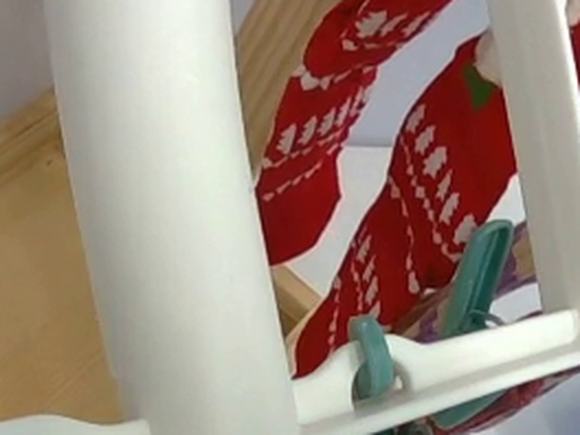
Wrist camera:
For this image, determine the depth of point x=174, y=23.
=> 11.7 centimeters
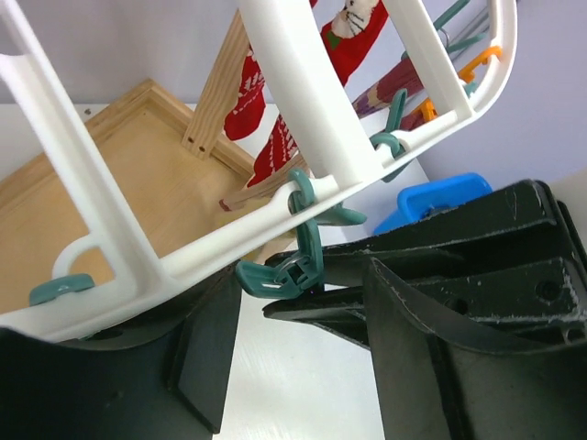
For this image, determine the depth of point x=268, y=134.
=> 70.1 centimeters
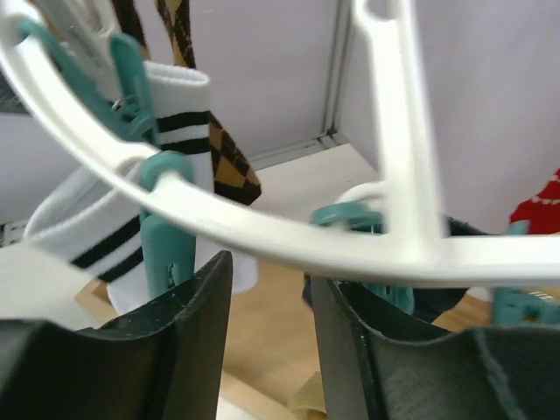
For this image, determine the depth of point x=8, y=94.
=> 11.8 centimeters
